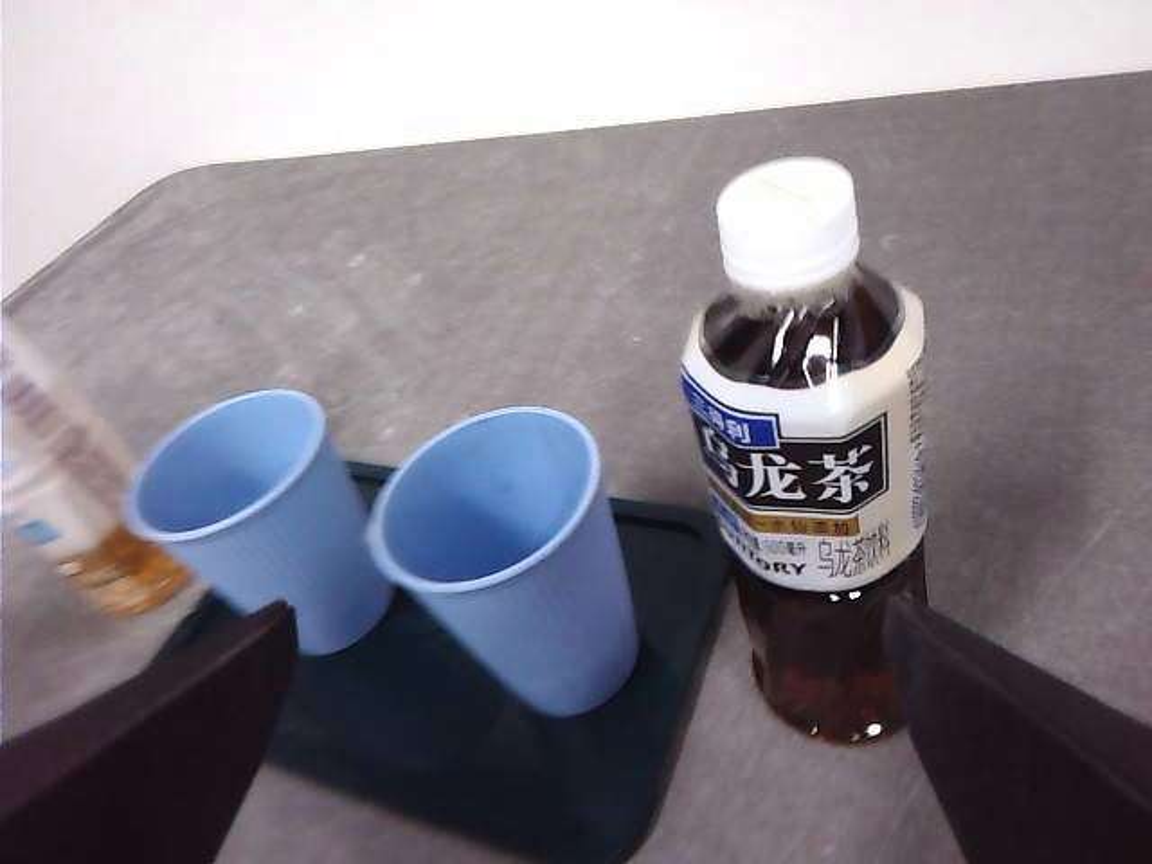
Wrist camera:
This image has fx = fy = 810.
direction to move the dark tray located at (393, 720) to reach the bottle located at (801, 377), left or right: right
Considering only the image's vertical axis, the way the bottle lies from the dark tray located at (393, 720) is up.
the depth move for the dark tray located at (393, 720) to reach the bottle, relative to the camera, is closer
